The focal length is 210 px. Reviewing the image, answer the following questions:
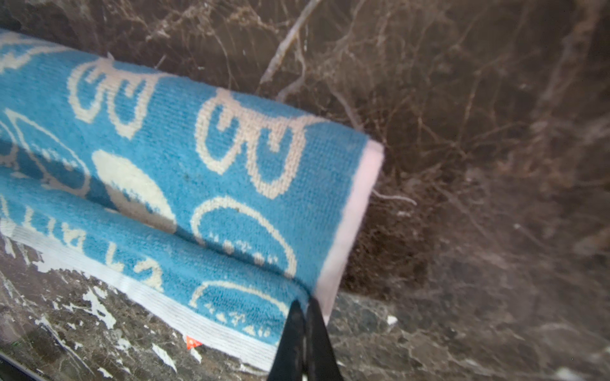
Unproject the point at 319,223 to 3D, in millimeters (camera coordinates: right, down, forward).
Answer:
(5, 11, 76)

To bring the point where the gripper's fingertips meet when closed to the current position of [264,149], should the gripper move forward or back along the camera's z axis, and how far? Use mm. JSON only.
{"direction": "back", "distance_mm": 23}

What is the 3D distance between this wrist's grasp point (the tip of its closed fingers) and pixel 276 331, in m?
0.016

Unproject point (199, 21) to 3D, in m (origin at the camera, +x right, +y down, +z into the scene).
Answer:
(-0.043, -0.065, 0.088)

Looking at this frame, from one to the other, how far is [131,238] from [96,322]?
163 mm

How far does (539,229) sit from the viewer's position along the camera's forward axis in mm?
73

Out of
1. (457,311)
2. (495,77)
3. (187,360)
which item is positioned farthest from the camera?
(187,360)

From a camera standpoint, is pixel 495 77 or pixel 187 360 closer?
pixel 495 77

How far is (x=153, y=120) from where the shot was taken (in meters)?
0.078

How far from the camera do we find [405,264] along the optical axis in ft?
0.298

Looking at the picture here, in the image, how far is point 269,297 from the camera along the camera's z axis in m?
0.092

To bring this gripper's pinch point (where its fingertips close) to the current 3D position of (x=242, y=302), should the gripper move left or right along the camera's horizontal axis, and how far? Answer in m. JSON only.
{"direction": "left", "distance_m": 0.027}

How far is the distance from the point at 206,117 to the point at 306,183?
0.040 meters

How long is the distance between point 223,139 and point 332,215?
4.5cm

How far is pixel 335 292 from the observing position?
88 millimetres

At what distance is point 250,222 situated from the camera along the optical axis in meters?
0.086

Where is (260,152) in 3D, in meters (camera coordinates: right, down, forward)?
(-0.015, -0.012, 0.072)

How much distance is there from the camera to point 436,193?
8.0cm

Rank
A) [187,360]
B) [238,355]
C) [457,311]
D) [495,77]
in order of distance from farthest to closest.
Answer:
[187,360]
[238,355]
[457,311]
[495,77]

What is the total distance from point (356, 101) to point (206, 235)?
83 mm

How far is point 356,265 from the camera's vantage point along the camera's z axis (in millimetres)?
98

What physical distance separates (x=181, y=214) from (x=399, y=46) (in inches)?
4.17

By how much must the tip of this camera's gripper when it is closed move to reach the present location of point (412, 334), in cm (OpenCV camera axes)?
(5.2, 1.2, 0.5)

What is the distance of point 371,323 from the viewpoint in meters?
0.104

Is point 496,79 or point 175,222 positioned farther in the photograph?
point 175,222

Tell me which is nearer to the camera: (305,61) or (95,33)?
(305,61)

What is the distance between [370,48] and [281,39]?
3.3 cm
